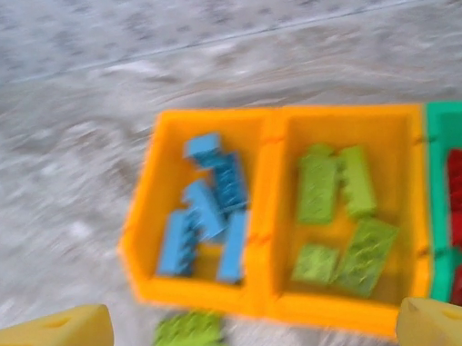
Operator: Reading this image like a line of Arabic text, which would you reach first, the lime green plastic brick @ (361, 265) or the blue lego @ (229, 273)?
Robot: The lime green plastic brick
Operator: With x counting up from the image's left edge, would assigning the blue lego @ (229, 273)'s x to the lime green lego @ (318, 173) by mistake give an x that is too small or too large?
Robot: Too small
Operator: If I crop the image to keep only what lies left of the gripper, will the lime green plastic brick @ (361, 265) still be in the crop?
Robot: No
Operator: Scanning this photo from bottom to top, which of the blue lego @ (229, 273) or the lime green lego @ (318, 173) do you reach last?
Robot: The lime green lego
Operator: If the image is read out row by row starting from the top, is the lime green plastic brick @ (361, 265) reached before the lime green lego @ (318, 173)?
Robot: No
